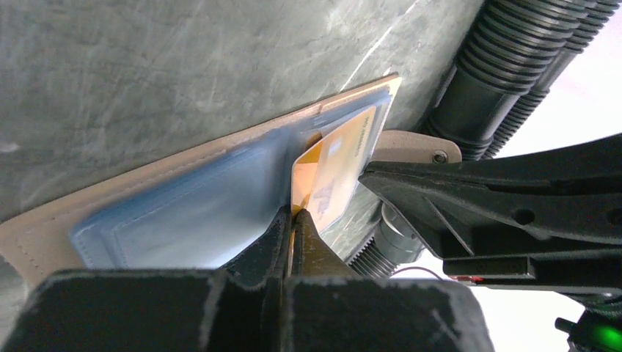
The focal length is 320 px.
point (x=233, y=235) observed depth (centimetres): 13.3
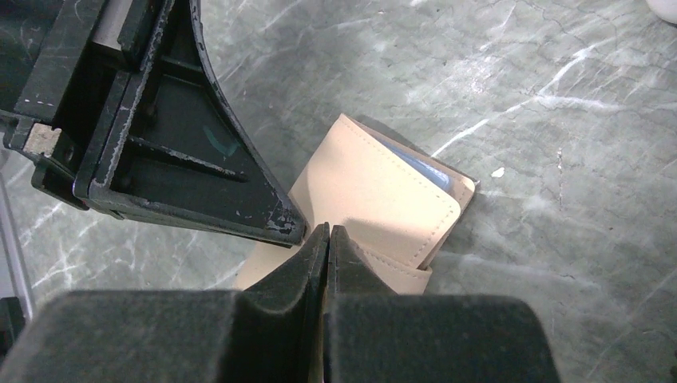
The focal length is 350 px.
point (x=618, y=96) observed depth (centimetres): 13.2
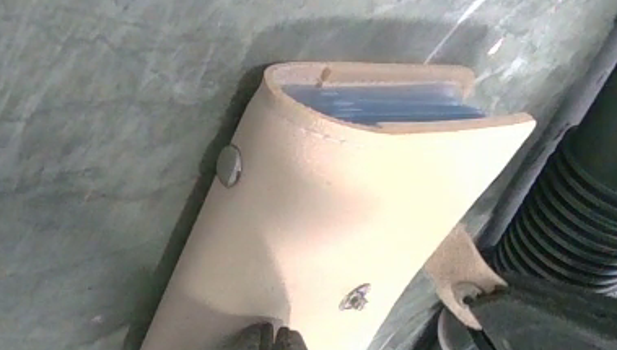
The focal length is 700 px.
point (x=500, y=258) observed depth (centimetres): 27.1
